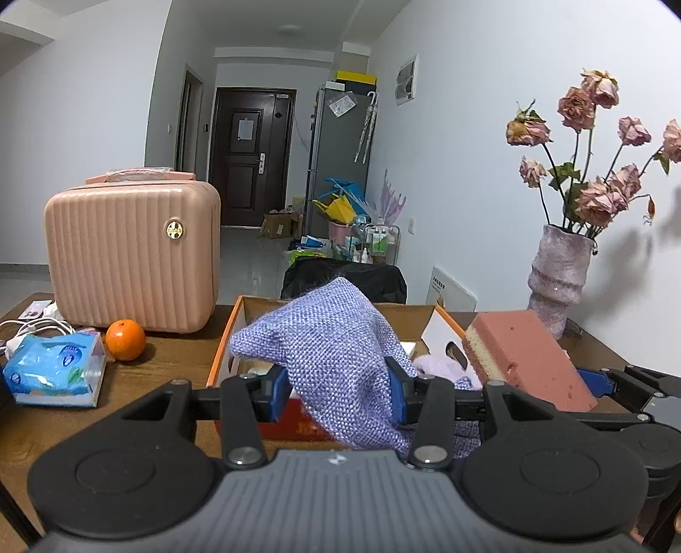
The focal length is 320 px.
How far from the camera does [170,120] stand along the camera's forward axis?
8.245 feet

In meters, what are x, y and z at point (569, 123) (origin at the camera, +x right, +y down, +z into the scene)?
(0.379, -0.266, 0.370)

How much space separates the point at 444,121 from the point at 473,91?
11.95 inches

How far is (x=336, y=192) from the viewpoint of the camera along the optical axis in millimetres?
2766

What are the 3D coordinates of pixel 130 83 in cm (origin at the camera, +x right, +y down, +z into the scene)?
(-173.7, -168.1, 181.9)

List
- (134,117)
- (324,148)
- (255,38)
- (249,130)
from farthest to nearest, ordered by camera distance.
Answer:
(249,130) → (255,38) → (324,148) → (134,117)

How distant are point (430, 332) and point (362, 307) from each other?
1.325ft

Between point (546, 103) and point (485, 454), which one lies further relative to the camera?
point (546, 103)

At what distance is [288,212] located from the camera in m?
4.395

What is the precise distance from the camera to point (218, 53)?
3.356m

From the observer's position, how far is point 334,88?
101.99 inches

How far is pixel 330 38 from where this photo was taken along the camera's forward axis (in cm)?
309.6

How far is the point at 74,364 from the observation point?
10.68 inches

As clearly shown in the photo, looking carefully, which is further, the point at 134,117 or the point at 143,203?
the point at 134,117

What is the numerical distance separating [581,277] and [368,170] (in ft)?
8.784

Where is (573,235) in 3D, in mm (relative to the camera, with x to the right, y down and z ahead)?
(467, -98, 505)

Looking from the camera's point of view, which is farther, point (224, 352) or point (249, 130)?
point (249, 130)

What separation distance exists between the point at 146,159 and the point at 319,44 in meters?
2.756

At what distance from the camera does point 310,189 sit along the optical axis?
2940 millimetres

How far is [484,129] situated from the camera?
1.154 meters

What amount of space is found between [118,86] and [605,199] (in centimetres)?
309.9

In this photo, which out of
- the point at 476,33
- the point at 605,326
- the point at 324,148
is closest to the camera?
the point at 605,326

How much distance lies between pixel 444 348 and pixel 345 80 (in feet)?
10.149
